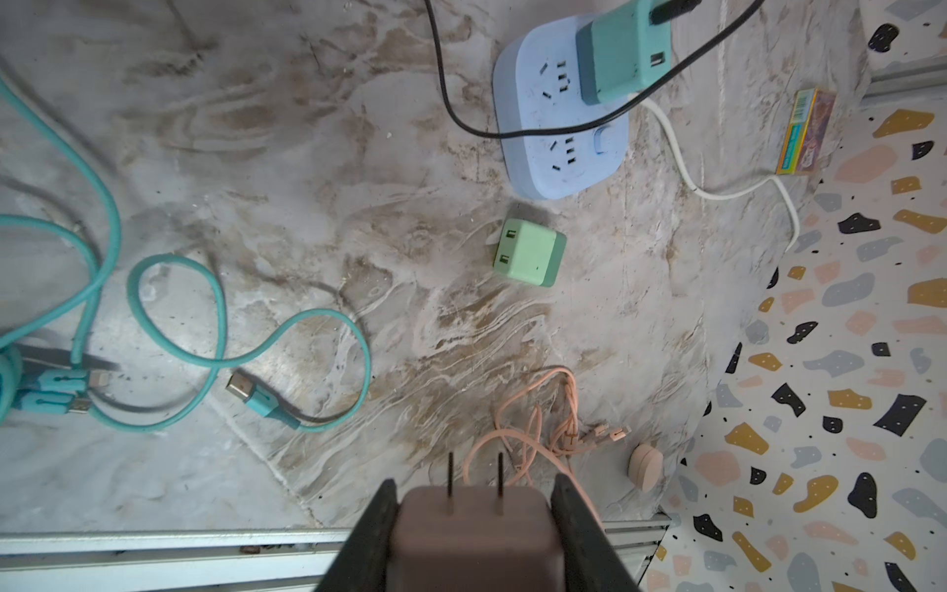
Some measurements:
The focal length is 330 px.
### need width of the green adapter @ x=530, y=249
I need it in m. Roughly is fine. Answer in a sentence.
Side to side, the width of the green adapter @ x=530, y=249 is about 0.05 metres.

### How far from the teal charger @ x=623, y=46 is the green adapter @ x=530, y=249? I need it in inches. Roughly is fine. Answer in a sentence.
distance from the green adapter @ x=530, y=249 to the teal charger @ x=623, y=46 is roughly 5 inches

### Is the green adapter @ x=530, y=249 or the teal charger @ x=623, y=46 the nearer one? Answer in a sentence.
Out of the green adapter @ x=530, y=249 and the teal charger @ x=623, y=46, closest to the camera is the teal charger.

